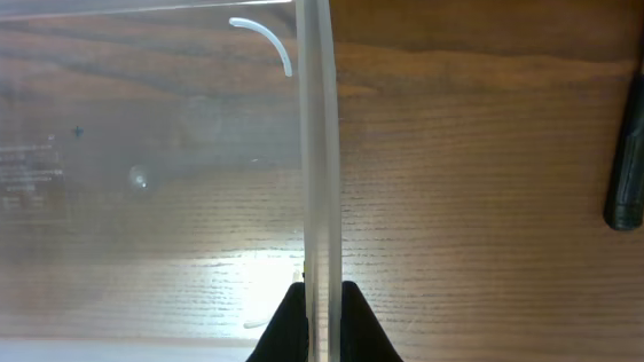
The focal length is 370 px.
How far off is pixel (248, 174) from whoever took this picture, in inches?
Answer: 8.0 in
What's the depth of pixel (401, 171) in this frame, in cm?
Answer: 20.4 cm
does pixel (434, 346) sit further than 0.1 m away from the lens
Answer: yes
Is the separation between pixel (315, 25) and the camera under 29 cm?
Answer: yes
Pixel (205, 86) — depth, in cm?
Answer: 19.2 cm
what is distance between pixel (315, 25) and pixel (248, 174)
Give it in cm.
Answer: 8.5 cm
